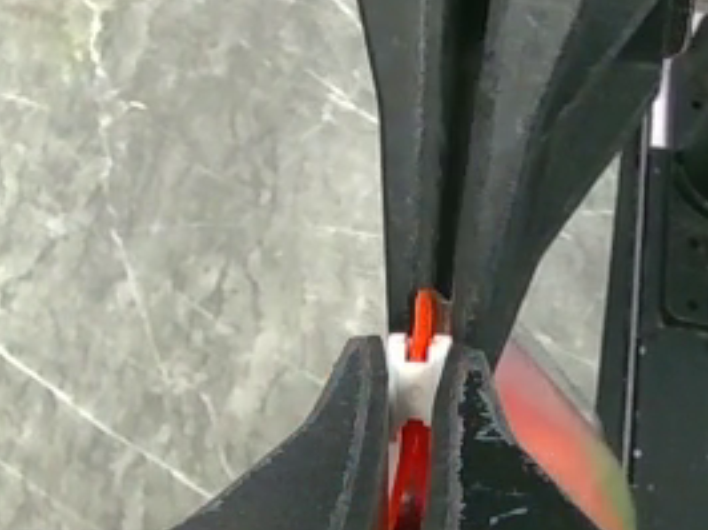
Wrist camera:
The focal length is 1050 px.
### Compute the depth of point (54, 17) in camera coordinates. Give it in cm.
Approximately 63.3 cm.

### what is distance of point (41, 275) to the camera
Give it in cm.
Approximately 54.7 cm.

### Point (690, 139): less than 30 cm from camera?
No.

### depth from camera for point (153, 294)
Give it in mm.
Approximately 545 mm.

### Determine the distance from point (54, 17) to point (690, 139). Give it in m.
Approximately 0.378 m.

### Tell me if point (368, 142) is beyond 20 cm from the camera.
Yes.

